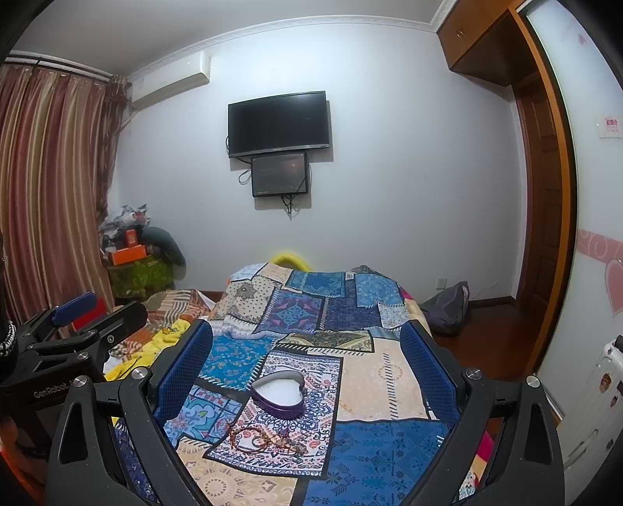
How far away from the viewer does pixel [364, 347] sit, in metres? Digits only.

0.55

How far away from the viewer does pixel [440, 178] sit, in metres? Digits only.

1.50

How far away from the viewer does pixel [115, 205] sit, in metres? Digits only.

1.81

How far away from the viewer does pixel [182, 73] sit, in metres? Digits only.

1.38

